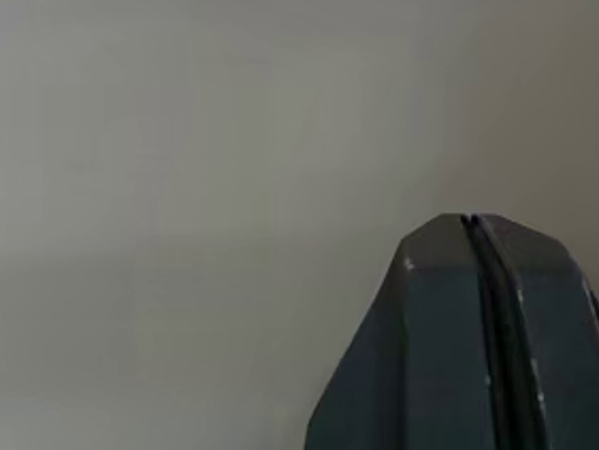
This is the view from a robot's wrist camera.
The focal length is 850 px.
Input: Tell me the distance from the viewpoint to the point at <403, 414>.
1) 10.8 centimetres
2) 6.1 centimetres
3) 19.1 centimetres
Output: 2) 6.1 centimetres
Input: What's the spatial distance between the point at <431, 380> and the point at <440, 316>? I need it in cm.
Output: 0.6 centimetres
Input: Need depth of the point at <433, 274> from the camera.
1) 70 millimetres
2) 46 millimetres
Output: 1) 70 millimetres
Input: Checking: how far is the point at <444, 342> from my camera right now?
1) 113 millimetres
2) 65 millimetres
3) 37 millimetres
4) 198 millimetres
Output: 2) 65 millimetres
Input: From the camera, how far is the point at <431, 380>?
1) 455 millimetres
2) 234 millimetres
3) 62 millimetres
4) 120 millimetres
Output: 3) 62 millimetres
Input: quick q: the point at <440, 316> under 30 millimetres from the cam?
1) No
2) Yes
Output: 1) No
